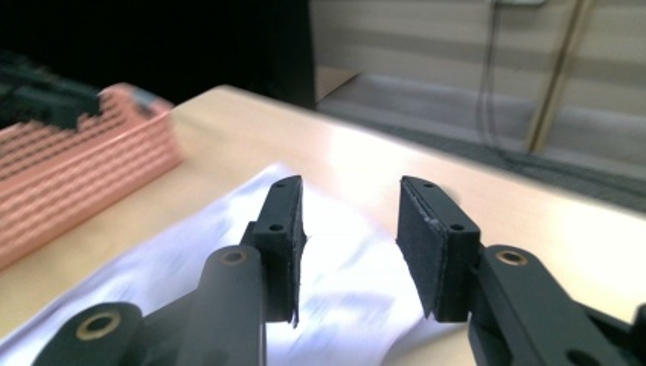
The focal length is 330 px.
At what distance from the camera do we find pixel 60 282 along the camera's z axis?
355 mm

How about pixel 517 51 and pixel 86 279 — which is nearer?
pixel 86 279

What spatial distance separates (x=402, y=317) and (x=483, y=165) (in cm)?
123.1

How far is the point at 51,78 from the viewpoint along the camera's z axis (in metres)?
0.28

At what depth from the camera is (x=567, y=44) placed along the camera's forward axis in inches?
42.57

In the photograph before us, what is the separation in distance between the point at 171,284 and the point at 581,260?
0.38 metres

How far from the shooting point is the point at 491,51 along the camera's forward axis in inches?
48.69

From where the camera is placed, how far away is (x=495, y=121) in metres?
1.51

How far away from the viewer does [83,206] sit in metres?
0.42

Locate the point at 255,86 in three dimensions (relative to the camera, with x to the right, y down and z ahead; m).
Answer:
(-0.252, -0.370, 1.254)

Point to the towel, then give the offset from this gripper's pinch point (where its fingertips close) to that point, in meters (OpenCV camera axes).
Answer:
(151, 258), offset (-0.196, 0.074, 0.250)

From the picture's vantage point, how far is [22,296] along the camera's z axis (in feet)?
1.14

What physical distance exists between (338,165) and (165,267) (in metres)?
0.24

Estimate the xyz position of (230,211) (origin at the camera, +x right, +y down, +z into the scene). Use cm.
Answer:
(-11.1, 3.3, 40.4)

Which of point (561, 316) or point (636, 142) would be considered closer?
point (561, 316)

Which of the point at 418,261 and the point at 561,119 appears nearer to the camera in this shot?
the point at 418,261

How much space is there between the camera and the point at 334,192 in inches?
15.86

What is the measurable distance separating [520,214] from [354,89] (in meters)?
1.78

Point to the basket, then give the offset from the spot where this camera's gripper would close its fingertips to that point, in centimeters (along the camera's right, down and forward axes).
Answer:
(69, 166), offset (-31.2, -2.8, 28.2)
